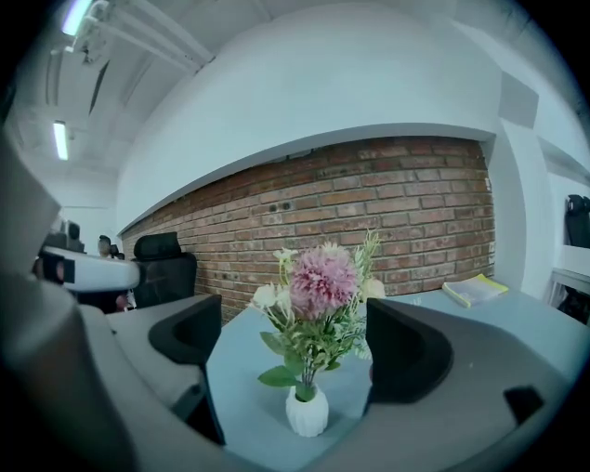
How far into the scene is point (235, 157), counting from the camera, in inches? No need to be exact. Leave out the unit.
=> 22
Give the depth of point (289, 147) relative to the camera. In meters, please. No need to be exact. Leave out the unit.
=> 0.52
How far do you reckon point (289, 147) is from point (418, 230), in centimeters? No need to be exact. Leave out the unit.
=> 64
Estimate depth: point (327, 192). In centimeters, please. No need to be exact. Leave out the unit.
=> 58
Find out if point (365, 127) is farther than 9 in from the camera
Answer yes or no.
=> yes
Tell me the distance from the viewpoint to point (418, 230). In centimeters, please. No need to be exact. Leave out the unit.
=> 47
